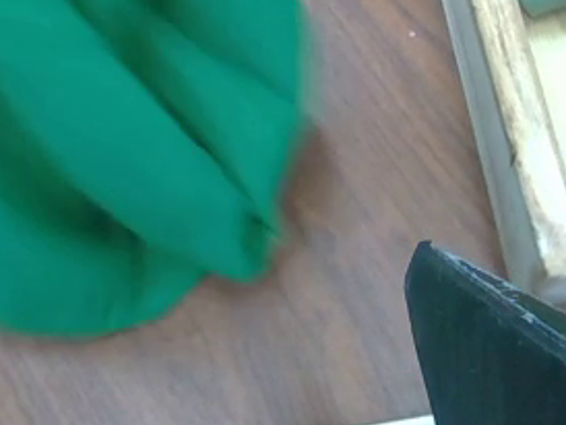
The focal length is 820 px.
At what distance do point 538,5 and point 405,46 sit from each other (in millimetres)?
57

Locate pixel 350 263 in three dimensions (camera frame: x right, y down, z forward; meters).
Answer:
(0.027, 0.020, 0.344)

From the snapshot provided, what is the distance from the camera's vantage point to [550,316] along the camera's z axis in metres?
0.11

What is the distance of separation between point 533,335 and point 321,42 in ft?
0.94

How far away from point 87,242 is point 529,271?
0.17 metres

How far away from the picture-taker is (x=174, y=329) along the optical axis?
34.2cm

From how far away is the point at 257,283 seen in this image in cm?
34.5

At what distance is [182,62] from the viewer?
28.1cm

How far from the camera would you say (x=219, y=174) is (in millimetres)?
299

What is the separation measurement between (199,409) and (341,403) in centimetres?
5.7

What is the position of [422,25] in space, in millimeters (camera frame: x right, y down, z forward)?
(62, -85, 372)

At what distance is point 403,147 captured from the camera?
0.36 meters

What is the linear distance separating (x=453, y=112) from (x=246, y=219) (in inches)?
4.20

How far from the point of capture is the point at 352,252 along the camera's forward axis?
345 millimetres

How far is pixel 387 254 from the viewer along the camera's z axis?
0.34 metres

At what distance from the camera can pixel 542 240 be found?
11.29 inches

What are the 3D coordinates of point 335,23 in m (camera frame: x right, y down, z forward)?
(0.023, -0.087, 0.376)
